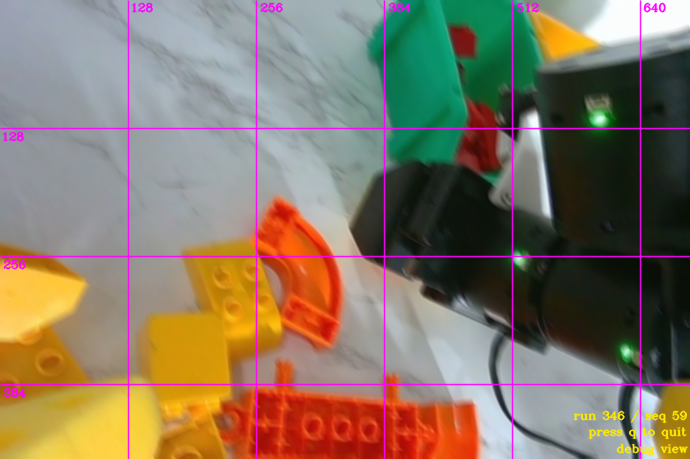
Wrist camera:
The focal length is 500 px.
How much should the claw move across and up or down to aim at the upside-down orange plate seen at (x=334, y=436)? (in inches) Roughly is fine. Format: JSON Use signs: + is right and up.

{"right_in": -1, "up_in": -5}

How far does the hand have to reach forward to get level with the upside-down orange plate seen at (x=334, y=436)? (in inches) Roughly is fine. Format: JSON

{"value_in": 4}

